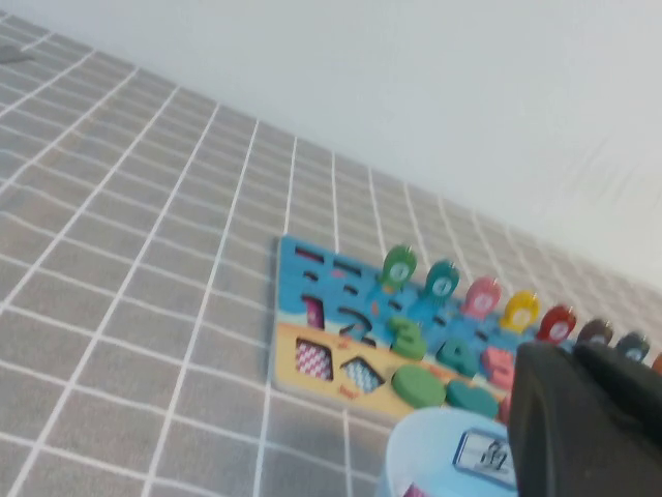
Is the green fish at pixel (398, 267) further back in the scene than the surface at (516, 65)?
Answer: no
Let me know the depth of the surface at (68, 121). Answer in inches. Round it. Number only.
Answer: 21
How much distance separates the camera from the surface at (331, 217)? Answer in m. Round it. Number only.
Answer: 0.59
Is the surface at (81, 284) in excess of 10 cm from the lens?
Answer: yes
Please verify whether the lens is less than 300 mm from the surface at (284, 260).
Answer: no
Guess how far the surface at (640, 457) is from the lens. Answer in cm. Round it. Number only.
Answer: 7
